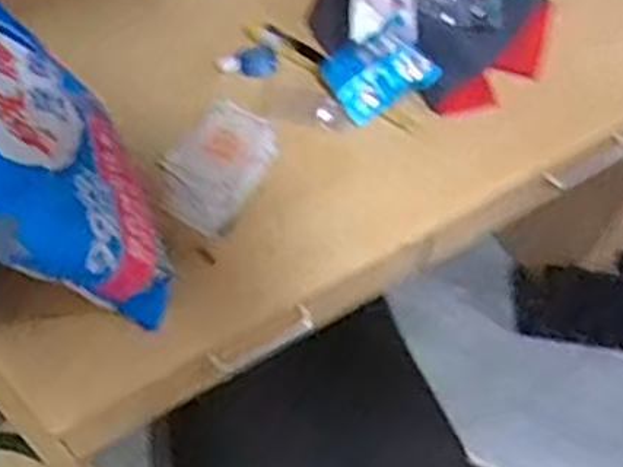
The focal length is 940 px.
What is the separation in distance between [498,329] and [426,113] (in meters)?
0.718

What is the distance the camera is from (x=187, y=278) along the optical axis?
78.9cm

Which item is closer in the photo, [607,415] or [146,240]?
[146,240]

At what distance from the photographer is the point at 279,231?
0.826 meters

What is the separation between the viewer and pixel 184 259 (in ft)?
2.591

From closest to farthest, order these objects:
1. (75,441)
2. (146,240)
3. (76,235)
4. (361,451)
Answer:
(76,235)
(146,240)
(75,441)
(361,451)

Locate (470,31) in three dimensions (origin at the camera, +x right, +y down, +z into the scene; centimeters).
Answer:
(15.1, -19.2, 89.3)

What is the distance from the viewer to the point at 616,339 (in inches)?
58.35

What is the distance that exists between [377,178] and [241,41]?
0.185m

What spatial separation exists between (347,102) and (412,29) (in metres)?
0.088

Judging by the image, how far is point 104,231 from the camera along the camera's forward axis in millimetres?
674

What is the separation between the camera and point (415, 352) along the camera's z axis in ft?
4.825

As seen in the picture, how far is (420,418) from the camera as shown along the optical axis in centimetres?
142.2

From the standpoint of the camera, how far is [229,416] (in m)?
1.405

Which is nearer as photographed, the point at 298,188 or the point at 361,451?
the point at 298,188

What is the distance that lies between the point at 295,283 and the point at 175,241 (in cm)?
11.4

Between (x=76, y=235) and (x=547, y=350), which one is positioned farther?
(x=547, y=350)

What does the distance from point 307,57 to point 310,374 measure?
0.673 m

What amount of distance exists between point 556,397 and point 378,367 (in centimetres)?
27.9

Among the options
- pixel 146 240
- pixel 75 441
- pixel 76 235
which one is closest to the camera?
pixel 76 235

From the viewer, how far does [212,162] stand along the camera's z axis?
819 mm

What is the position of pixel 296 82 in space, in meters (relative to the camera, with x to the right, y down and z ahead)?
(-0.013, -0.139, 0.866)

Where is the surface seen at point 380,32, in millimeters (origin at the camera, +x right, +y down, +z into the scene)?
(62, -181, 849)
